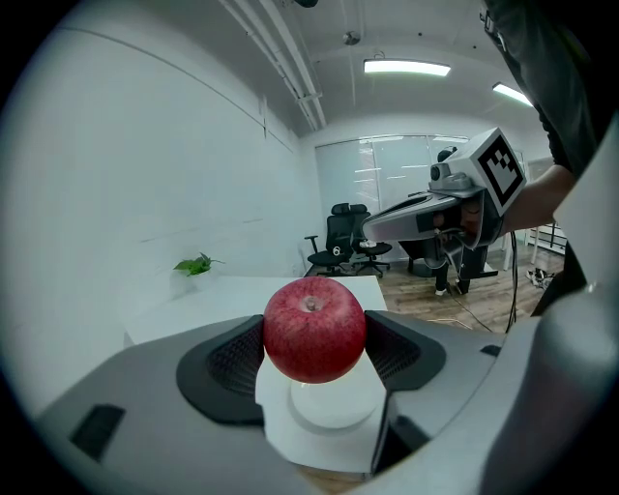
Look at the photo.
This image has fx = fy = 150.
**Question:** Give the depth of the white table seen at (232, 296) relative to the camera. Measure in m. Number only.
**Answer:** 0.579

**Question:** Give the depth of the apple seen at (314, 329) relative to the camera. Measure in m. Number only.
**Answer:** 0.065

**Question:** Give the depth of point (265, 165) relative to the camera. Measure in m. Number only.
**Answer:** 1.436

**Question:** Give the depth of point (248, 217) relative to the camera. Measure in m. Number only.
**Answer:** 1.168

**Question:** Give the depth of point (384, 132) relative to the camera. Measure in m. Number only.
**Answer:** 2.178

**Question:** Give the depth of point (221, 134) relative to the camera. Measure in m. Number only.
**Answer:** 0.831

